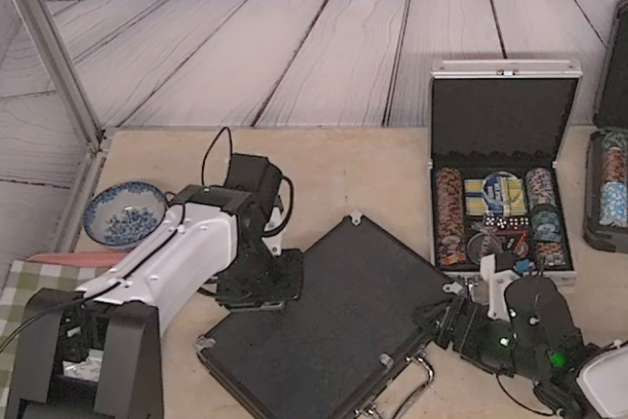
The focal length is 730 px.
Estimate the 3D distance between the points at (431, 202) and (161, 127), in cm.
50.3
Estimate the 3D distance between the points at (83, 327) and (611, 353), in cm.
47.0
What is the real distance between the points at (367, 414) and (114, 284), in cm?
44.4
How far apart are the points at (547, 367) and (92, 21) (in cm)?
83.1
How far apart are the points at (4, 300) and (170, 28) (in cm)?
45.7
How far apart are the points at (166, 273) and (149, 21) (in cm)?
65.6
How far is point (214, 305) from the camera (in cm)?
86.0
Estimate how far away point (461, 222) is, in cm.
106.8
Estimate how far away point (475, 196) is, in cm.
110.5
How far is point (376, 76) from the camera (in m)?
1.19
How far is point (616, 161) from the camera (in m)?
1.11
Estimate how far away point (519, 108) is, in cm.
102.2
